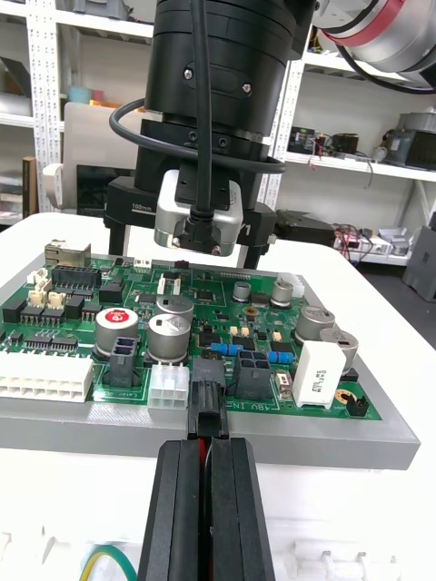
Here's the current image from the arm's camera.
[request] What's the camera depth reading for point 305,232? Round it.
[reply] ~2.5 m
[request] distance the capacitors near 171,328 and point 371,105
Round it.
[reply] ~3.0 m
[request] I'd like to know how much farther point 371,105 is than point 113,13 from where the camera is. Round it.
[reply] ~0.6 m
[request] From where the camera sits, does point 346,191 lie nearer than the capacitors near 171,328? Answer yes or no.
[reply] no
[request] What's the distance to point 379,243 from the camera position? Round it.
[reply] ~2.5 m
